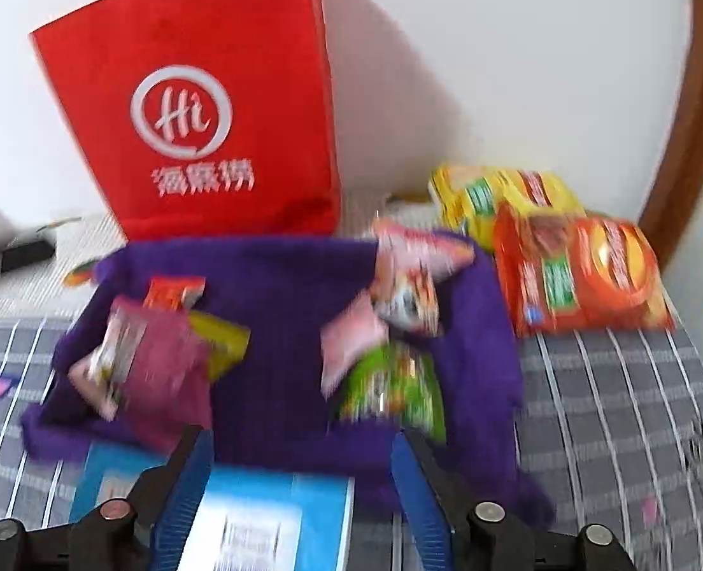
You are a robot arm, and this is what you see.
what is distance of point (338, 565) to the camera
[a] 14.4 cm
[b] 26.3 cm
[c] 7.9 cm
[a] 14.4 cm
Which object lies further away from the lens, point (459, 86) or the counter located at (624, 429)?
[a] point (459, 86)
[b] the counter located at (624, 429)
[a] point (459, 86)
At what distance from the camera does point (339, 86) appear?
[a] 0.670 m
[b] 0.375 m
[b] 0.375 m
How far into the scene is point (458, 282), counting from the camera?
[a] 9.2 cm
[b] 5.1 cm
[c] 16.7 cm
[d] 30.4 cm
[d] 30.4 cm
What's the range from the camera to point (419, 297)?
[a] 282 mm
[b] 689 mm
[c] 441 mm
[a] 282 mm
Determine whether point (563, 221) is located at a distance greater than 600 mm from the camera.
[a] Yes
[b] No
[b] No
